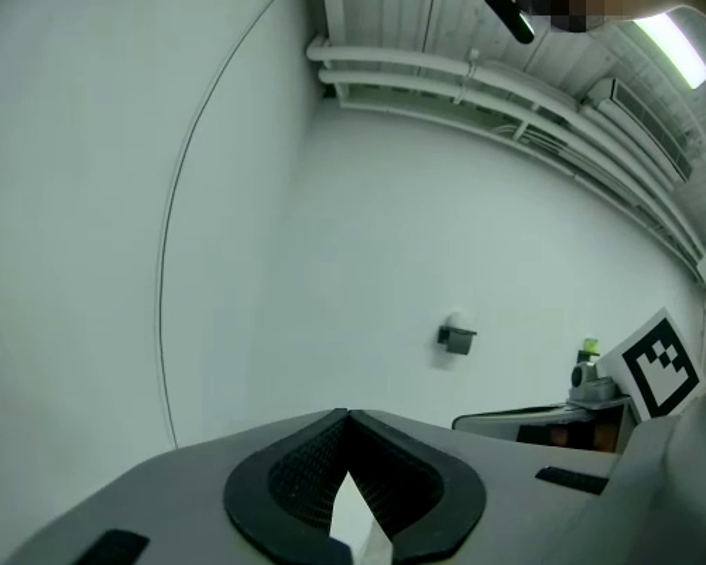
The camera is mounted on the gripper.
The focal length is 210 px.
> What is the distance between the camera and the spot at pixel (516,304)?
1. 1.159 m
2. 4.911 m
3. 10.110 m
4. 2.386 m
1
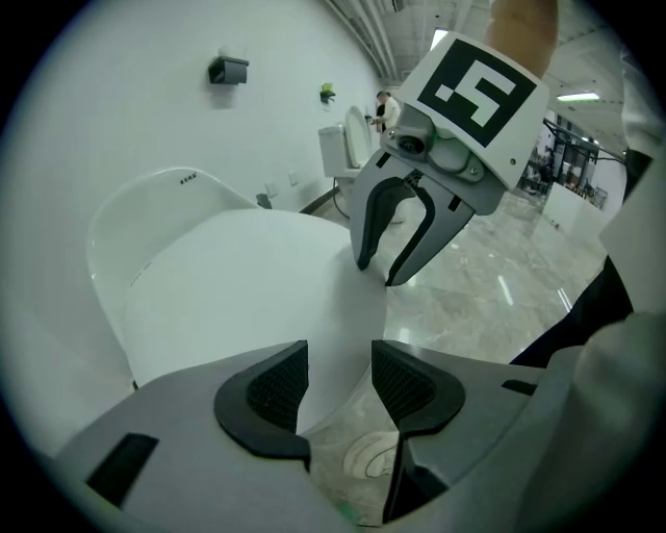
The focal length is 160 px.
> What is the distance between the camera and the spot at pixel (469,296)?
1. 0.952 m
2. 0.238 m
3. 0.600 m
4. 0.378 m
3
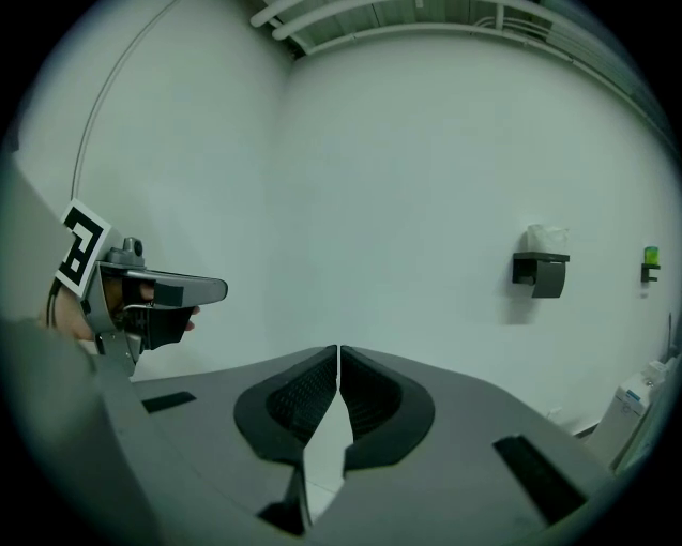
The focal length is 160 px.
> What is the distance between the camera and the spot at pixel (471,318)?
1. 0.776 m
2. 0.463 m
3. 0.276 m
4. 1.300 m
2
